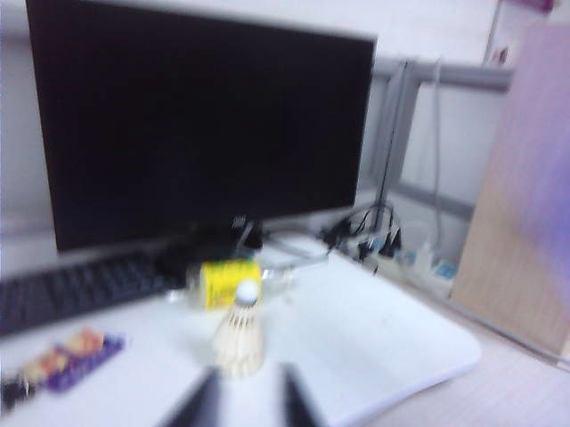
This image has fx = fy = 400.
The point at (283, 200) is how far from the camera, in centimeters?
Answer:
75.7
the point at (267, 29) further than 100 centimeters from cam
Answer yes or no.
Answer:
no
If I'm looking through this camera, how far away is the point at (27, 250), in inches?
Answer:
24.7
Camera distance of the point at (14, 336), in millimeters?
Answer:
521
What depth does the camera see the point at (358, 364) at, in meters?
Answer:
0.533
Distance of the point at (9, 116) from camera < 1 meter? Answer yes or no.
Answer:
yes
